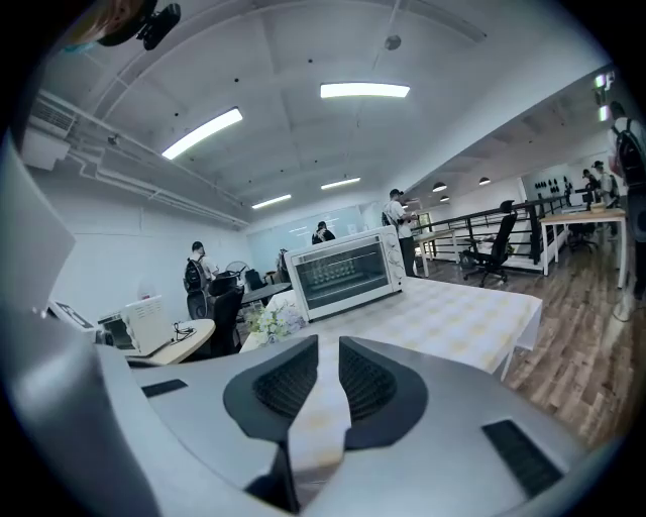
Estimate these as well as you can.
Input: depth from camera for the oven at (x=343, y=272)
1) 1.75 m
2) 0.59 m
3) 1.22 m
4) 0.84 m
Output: 2
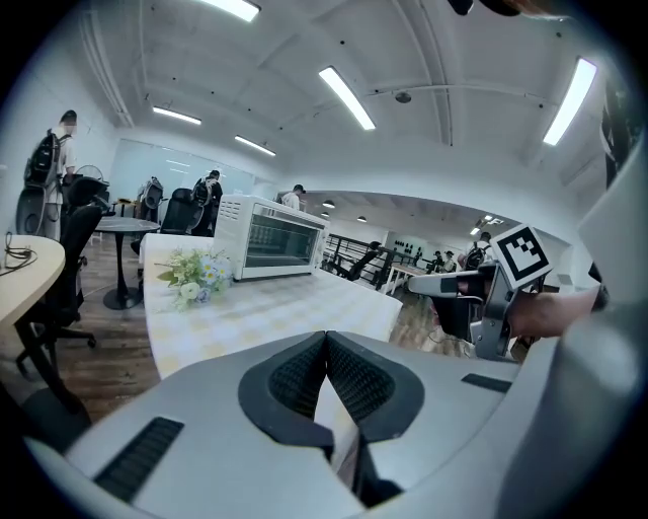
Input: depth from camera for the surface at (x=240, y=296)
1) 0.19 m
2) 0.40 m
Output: 2
